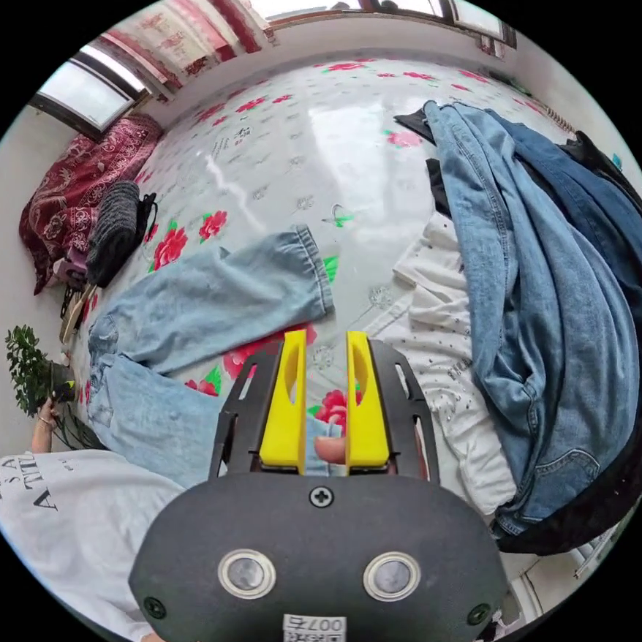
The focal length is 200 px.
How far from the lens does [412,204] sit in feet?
1.032

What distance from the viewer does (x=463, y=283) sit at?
0.255 metres

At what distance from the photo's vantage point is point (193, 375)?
35.1cm

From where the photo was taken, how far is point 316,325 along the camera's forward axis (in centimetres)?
30.8

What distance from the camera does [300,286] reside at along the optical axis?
31.5 cm

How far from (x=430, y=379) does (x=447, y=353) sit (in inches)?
1.71

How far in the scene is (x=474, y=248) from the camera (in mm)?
244

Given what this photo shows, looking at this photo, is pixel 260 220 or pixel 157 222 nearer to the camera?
pixel 260 220

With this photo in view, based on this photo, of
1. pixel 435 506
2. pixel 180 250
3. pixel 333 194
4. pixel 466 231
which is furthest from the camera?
pixel 180 250

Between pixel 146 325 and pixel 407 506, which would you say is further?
pixel 146 325

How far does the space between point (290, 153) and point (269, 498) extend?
61.3cm

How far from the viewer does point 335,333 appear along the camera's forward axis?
29.8 centimetres

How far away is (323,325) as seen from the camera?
0.305 meters

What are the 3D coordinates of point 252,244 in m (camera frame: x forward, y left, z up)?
(0.337, 0.119, 0.136)

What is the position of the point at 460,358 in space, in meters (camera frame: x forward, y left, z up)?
(0.245, -0.195, -0.049)

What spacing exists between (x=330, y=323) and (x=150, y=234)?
0.709 metres

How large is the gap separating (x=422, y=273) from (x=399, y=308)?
6.3 cm

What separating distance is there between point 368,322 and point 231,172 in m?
0.559

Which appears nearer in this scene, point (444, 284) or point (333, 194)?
point (444, 284)

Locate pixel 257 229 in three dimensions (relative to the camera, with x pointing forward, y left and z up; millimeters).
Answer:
(384, 128, 186)

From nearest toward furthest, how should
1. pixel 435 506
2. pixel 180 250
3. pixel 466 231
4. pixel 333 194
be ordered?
pixel 435 506
pixel 466 231
pixel 333 194
pixel 180 250

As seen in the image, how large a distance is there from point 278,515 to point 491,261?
1.122ft

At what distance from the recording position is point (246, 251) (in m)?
0.337
